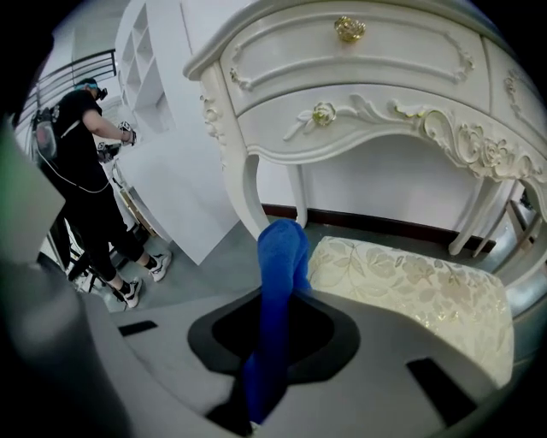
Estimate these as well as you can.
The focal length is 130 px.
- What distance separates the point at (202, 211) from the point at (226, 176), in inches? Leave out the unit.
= 22.8
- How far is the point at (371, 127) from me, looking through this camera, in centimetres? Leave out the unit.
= 11.0
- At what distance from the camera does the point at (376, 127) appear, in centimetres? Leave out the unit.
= 10.7
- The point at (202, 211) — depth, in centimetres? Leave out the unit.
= 73.6
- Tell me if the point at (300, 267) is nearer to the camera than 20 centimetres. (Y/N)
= Y
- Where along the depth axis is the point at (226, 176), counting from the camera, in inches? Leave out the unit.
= 10.8
